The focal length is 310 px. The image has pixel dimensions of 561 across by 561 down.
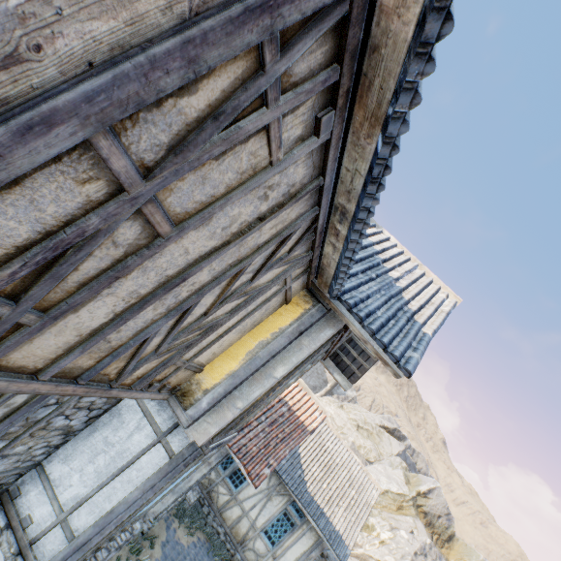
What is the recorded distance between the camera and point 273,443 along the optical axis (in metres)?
9.72

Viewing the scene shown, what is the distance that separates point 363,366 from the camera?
8.70 m

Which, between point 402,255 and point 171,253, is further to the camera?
point 402,255

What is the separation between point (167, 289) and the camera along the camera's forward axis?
7.99ft

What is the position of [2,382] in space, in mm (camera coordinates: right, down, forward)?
(-1764, 646, 1947)

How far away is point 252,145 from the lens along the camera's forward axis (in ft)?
6.35

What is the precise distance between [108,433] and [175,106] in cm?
558

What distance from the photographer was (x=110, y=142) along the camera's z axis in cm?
132

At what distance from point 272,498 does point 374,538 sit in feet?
51.3

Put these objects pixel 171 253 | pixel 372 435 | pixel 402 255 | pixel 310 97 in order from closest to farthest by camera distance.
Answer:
pixel 310 97, pixel 171 253, pixel 402 255, pixel 372 435

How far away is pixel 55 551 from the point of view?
456cm

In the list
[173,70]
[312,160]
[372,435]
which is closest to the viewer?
[173,70]

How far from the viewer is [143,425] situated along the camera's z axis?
17.0ft

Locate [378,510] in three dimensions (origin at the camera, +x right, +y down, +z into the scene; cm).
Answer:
(931, 2185, 2908)

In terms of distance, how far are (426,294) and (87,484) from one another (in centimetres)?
722

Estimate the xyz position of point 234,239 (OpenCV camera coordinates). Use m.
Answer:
(-0.38, -0.34, 2.58)

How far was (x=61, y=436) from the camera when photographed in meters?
4.77

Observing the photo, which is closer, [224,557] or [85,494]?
[85,494]

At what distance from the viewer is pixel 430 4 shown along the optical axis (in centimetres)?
143

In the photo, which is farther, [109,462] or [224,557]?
[224,557]

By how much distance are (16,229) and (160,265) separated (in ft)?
3.03

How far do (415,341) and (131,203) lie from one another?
194 inches

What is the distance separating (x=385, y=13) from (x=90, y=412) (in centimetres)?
586
